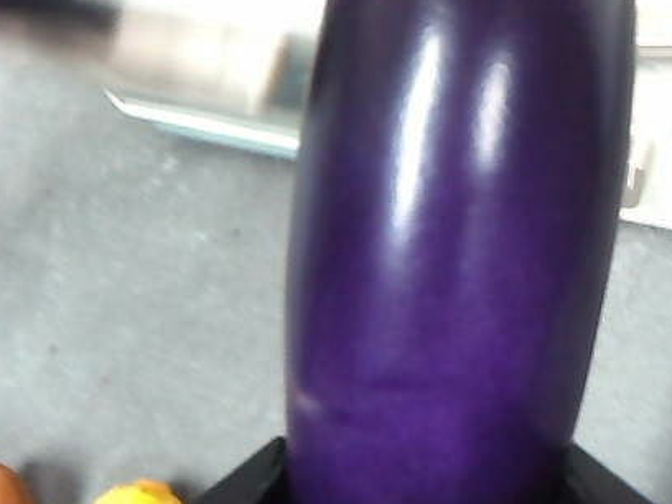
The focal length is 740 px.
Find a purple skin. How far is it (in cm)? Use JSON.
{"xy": [465, 132], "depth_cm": 7.8}
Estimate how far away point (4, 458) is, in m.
0.401
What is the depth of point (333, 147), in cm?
8.4
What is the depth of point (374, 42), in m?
0.080
